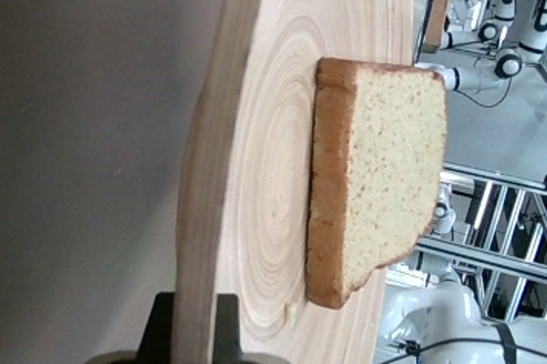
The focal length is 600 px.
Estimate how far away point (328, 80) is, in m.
0.22
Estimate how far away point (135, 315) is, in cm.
44.5
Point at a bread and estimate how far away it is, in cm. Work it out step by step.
Position in the image: (380, 115)
Endpoints: (370, 272), (384, 66)
Size in pixels = √((384 − 370)² + (272 − 66)²) = 206 px
Physical size ≈ 8.7 cm
Distance from the camera = focal length × physical size ÷ size in pixels = 600 × 8.7 ÷ 206 = 25.3 cm
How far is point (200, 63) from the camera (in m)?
0.46
